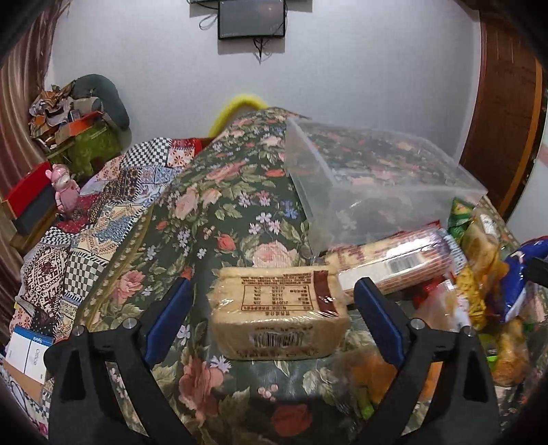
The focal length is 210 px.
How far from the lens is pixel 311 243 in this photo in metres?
0.18

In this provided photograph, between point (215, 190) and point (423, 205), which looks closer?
point (423, 205)

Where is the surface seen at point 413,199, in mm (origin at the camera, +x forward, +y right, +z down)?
(155, 122, -19)

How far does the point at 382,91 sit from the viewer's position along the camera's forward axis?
1.18 meters

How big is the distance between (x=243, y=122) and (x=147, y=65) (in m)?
1.15

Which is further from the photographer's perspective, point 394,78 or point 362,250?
point 394,78

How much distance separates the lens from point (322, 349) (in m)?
0.11

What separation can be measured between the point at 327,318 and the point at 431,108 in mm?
2024

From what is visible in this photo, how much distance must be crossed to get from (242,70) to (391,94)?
3.566 feet

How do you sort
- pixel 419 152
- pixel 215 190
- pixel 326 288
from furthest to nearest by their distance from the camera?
pixel 419 152 > pixel 215 190 > pixel 326 288

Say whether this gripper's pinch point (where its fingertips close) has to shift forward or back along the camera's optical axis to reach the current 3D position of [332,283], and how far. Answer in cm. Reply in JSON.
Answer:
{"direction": "back", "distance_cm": 2.0}

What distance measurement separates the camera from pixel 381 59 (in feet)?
3.30

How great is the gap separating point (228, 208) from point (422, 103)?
187.3 cm

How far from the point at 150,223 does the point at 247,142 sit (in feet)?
0.83

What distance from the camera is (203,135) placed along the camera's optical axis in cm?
131.7

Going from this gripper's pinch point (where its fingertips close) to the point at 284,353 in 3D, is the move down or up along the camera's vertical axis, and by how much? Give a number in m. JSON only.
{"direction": "down", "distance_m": 0.045}

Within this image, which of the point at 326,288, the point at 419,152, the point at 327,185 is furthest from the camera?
the point at 419,152

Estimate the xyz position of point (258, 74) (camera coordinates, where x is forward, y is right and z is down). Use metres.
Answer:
(1.088, -0.099, -0.926)

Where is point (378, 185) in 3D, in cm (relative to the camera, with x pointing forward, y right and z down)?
(14.4, 7.9, -2.7)

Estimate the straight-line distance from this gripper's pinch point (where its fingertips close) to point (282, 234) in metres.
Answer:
0.07

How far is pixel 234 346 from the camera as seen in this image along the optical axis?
103 mm

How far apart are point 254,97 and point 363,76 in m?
0.78

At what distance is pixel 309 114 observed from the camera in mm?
1304

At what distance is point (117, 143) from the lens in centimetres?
115.2

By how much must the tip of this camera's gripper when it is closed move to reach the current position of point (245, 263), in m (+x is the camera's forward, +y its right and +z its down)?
(0.045, -0.024, 0.001)

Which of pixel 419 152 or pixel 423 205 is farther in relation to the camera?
pixel 419 152

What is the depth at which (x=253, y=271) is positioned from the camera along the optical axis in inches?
4.55
